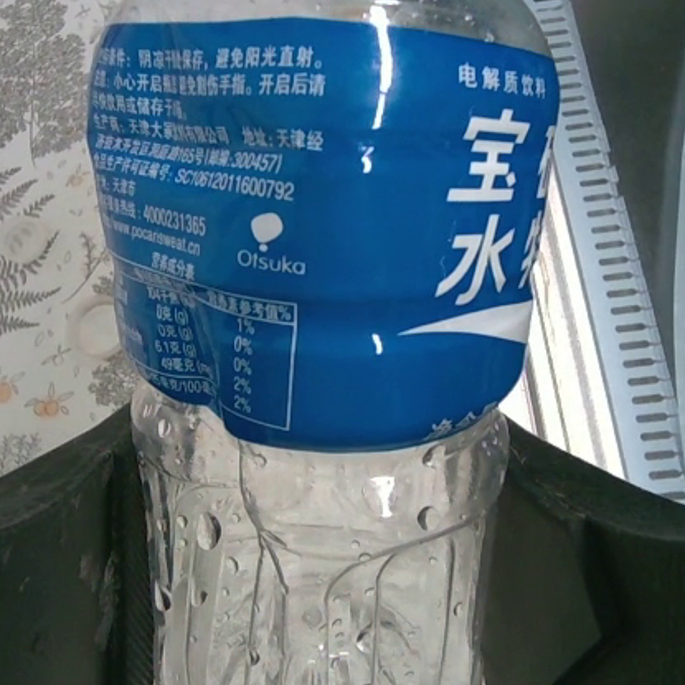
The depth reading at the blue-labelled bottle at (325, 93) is 0.061 m.
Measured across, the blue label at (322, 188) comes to 0.054 m.
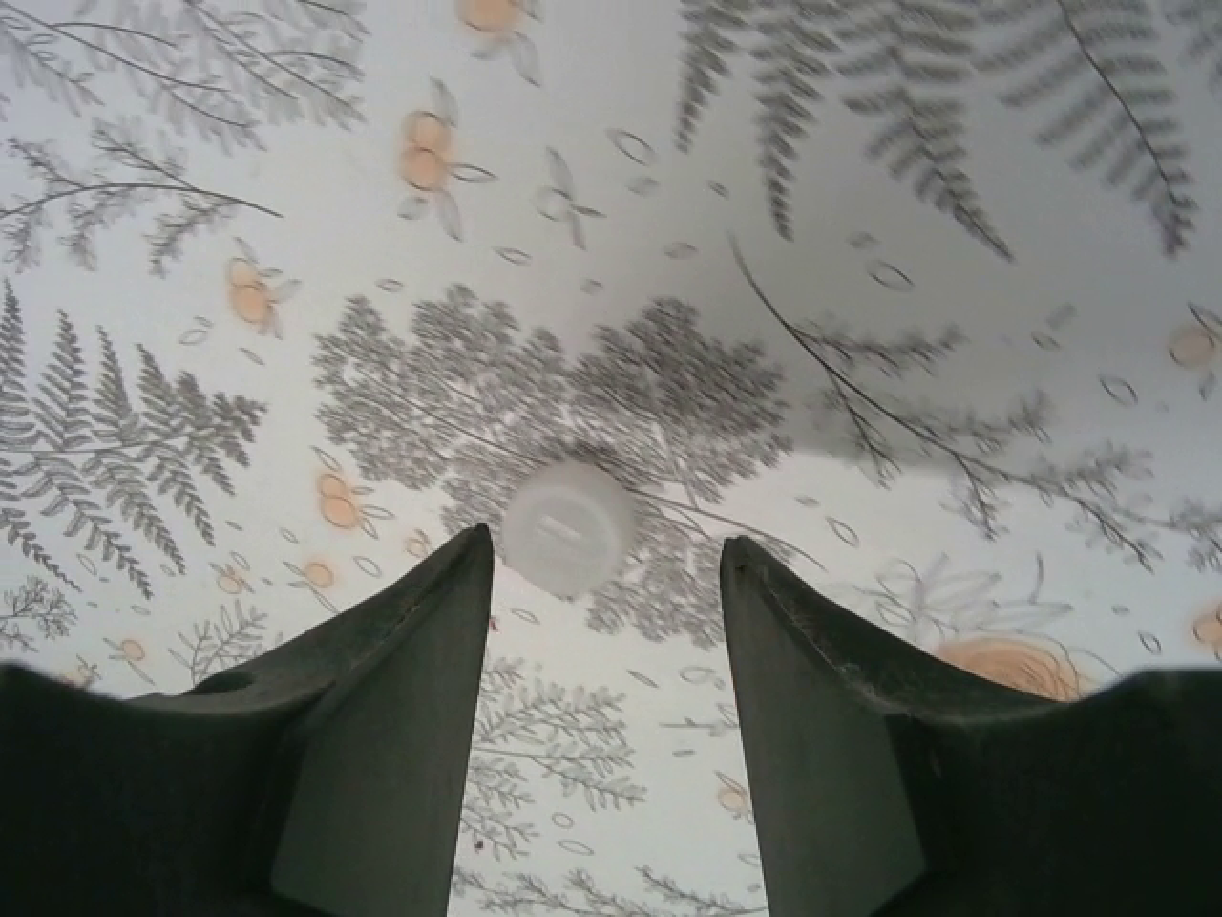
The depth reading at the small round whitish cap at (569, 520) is 0.193 m.
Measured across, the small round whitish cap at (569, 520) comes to 0.032 m.
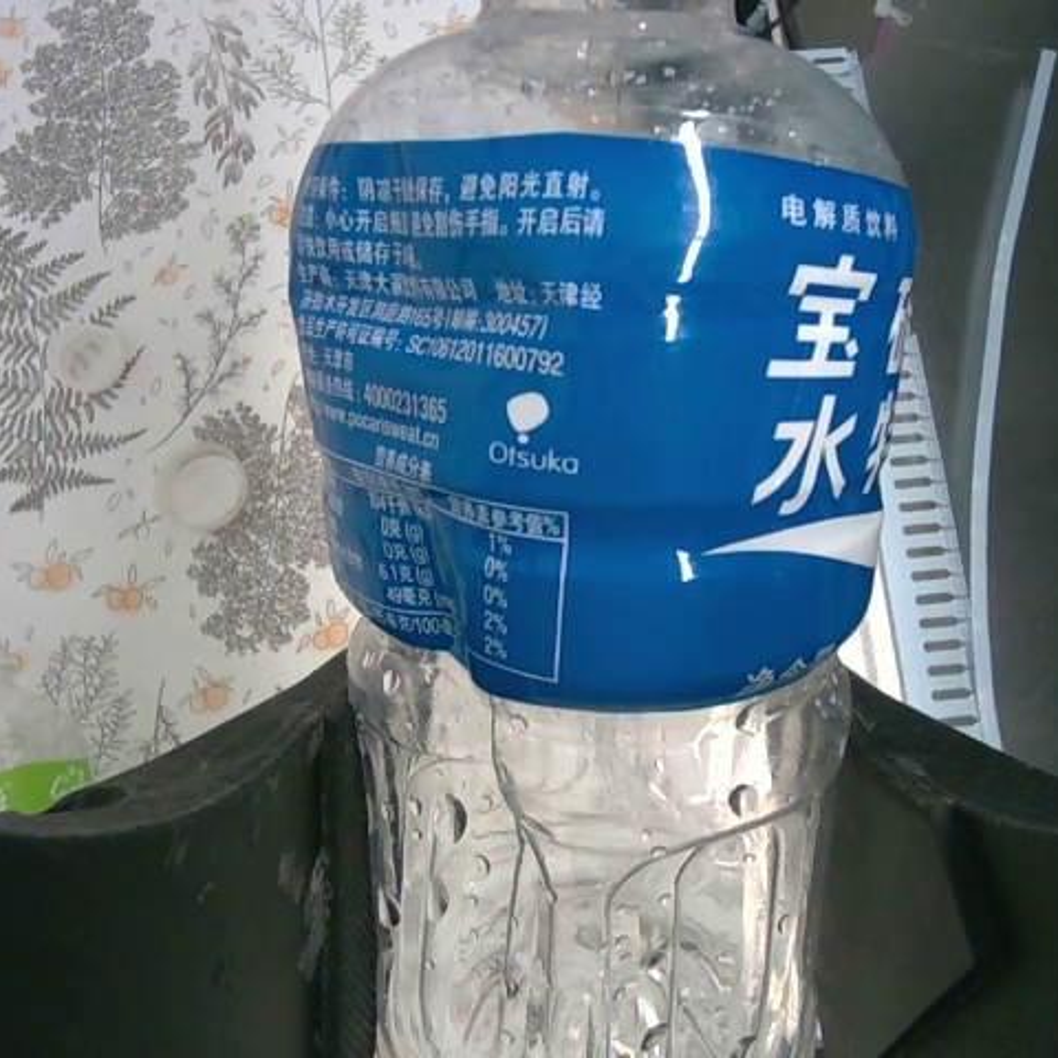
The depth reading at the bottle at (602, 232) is 0.061 m.
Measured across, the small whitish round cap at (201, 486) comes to 0.041 m.
